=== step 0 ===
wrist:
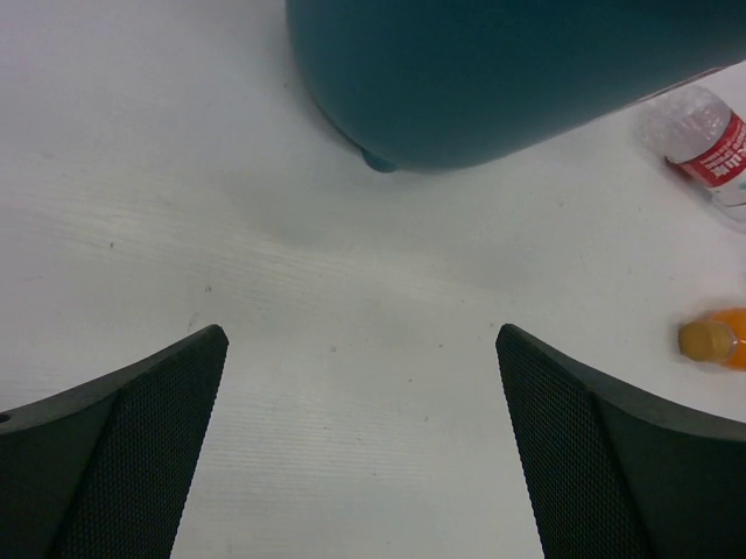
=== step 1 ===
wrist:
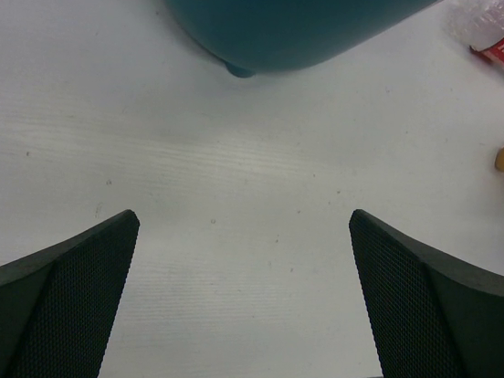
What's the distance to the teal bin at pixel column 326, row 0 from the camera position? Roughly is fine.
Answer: Somewhere near 183mm.
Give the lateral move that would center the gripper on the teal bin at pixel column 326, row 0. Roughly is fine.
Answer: Maybe 44mm right.
